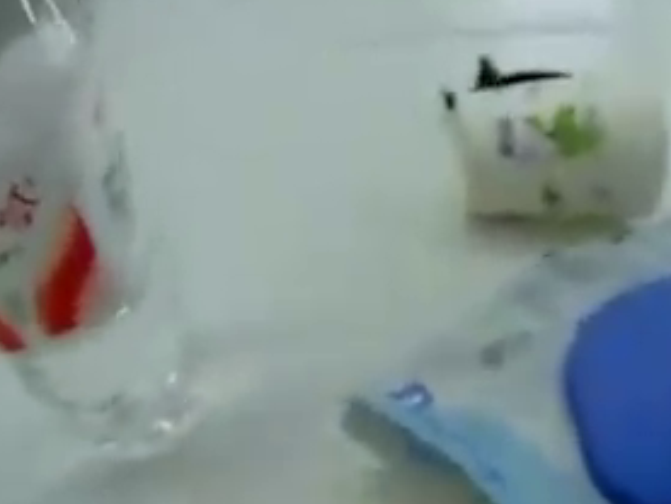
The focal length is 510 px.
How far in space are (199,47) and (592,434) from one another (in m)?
0.450

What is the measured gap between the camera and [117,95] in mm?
386

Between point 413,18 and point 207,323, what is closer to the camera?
point 207,323

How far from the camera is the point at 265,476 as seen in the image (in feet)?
0.486

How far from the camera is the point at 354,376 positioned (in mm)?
171

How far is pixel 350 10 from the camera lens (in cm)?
48.1

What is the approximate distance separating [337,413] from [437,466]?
3.7 centimetres

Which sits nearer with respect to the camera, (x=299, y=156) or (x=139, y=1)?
(x=299, y=156)

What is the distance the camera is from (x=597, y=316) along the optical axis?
0.154 m

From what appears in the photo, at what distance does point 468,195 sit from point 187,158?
0.170 meters

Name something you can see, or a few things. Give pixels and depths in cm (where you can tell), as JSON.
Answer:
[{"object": "paper cup", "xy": [563, 144], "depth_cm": 18.3}, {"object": "clear water bottle", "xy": [35, 228]}]

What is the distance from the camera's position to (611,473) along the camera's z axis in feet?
0.371

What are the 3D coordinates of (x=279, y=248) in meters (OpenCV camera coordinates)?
(-0.024, -0.002, 0.223)

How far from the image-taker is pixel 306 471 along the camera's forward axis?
0.485 ft

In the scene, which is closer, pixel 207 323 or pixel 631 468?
pixel 631 468

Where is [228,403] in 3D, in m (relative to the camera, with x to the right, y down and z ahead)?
(-0.039, 0.049, 0.169)

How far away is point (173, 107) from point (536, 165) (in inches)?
10.34

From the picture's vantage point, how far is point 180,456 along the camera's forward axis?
0.157m
